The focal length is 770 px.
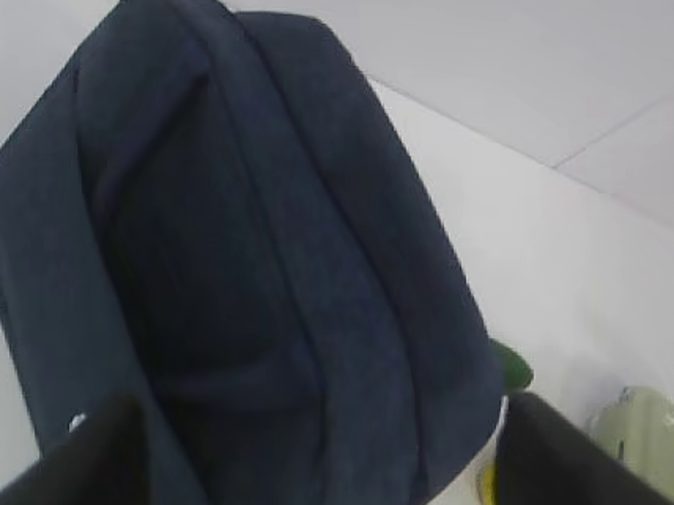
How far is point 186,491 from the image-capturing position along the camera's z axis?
27.3 cm

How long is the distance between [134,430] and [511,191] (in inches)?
24.15

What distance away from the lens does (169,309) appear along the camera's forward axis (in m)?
0.28

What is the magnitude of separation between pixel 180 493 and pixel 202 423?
27 mm

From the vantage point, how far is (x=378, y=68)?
63.1 cm

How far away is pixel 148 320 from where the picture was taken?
28.7 centimetres

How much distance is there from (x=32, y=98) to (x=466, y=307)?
285mm

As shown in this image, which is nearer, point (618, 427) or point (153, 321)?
point (153, 321)

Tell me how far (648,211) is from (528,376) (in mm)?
333

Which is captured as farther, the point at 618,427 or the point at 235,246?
the point at 618,427

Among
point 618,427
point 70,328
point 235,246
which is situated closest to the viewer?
point 235,246

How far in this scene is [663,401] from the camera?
623mm

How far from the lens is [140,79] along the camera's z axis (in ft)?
0.92

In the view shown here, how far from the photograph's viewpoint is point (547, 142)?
0.71 m

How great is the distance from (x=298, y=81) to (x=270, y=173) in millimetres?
60

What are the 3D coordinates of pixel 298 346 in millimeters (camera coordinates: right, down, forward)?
(-12, 29, 236)

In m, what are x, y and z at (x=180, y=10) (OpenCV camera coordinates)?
(-0.056, -0.086, 0.274)

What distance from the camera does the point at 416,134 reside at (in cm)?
64.1

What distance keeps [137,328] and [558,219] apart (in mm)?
511

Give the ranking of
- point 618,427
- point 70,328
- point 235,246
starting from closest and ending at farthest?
1. point 235,246
2. point 70,328
3. point 618,427

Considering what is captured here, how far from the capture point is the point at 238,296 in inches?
9.97

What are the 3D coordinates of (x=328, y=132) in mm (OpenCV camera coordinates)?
(-3, -46, 297)
